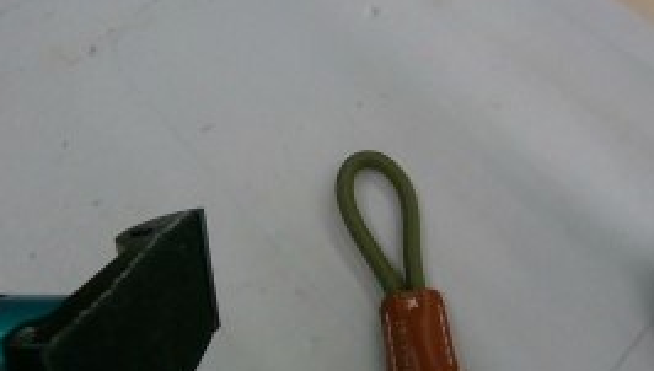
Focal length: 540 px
what is distance of the key fob at (409, 283) to the camera
A rough figure will do. Say it as you would aloud.
Twenty centimetres

Need depth of the point at (79, 47) from the camera. A rough figure will do. Say it as you would aloud.
Twenty-nine centimetres

So how far is the point at (601, 111) from the key fob at (409, 283)? A rough figure will do. Say it as you would aloud.
Twelve centimetres

Camera-to-point at (340, 143) range? A rough figure will do. Say it as you would aloud.
Twenty-four centimetres

Guess how far the point at (601, 111) is from the lens. A rough figure will do. Say it as you would aloud.
Twenty-three centimetres

How far off is the point at (340, 143) from the point at (625, 151)? A rough figure will do. Say it as you would aloud.
Twelve centimetres

Depth to the point at (271, 281), please. A rough figure will do. Say it as you would aloud.
Twenty-one centimetres

What's the z-distance of the point at (483, 84) from the camera? A rough figure will do. Say it as you would aloud.
Twenty-four centimetres

